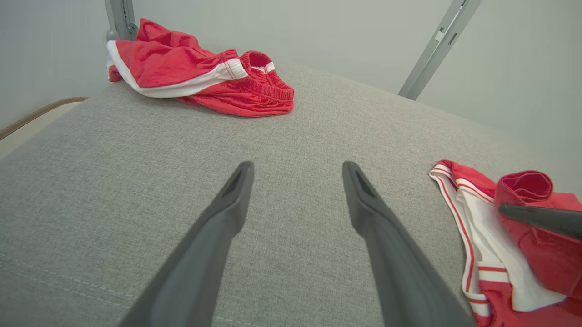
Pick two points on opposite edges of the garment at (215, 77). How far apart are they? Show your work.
Real span: about 26.2 cm
Opposite edges: (107, 46), (292, 99)
Span in the image = sqrt((292 - 107)^2 + (99 - 46)^2) = 192 px
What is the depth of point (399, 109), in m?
0.417
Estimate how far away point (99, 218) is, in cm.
16.9
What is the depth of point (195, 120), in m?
0.259
